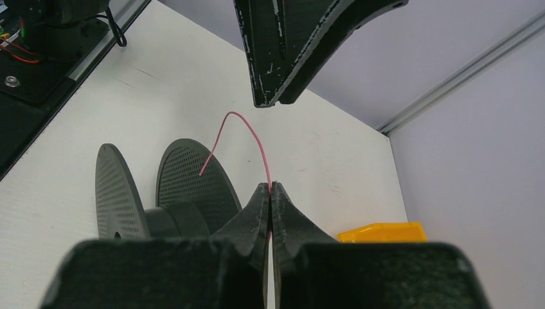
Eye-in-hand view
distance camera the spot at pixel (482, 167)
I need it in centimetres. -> 57.2 cm.
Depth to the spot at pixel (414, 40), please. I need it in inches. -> 25.3 in.
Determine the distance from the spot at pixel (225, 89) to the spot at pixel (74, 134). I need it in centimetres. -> 27.2 cm.
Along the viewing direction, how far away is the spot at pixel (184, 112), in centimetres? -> 46.3 cm.
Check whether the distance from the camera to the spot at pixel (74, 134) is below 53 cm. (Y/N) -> Y.
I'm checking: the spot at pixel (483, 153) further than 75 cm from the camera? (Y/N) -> N.
